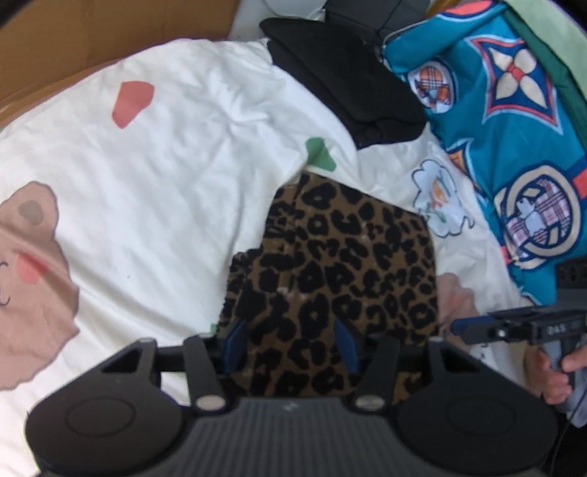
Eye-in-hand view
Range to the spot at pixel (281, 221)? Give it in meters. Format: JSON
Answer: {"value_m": 0.221}
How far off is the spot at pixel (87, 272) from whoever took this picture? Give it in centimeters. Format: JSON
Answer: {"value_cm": 16.5}
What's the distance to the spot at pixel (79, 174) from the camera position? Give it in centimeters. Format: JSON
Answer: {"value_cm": 18.3}
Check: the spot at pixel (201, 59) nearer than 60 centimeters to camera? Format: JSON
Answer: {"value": true}
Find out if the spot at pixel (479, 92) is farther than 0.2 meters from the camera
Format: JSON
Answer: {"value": true}
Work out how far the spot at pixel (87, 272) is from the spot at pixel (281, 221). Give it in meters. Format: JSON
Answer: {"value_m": 0.163}
